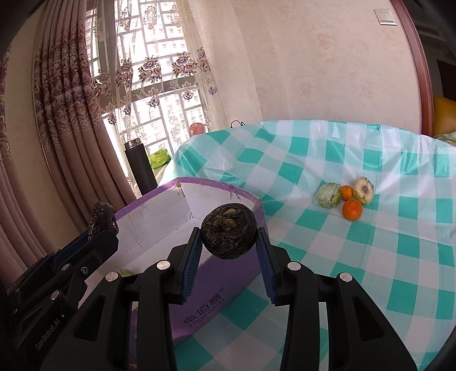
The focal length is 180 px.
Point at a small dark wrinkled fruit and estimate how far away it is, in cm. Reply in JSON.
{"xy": [228, 228], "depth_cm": 11.2}
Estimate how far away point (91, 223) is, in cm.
10.5
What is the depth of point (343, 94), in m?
0.622
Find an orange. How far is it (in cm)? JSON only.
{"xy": [352, 209], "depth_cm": 28.2}
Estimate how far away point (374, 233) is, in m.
0.245
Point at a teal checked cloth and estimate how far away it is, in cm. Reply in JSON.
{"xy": [287, 175], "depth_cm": 41.9}
